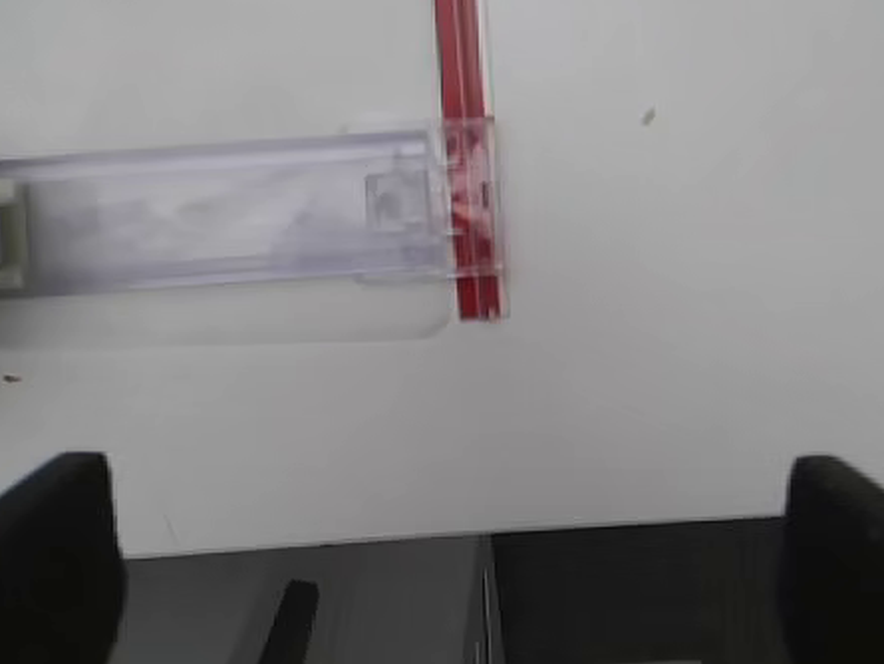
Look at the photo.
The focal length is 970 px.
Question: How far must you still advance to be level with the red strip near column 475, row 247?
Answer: 0.124 meters

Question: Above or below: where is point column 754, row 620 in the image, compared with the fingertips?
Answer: below

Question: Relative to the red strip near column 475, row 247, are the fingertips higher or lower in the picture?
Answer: lower

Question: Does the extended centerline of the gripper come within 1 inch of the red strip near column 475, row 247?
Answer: yes

